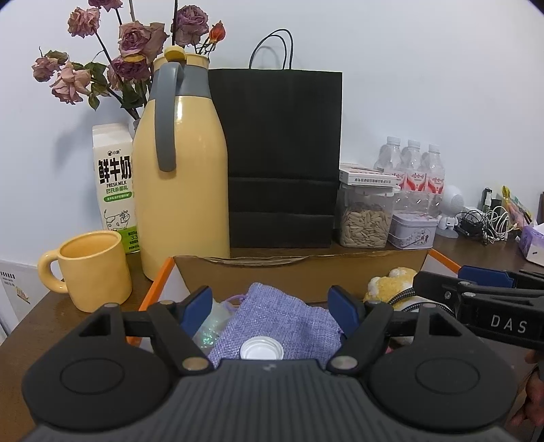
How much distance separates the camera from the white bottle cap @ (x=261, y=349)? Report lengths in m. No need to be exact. Roughly 0.16 m from the viewpoint.
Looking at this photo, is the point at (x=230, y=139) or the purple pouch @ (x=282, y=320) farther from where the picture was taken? The farther one is the point at (x=230, y=139).
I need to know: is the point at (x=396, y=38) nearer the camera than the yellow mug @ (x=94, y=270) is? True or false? False
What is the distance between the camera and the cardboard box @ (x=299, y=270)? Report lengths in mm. 266 mm or so.
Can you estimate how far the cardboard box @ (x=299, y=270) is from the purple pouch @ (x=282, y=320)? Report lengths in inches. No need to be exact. Close to 3 in.
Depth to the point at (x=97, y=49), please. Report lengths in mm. That's 404 mm.
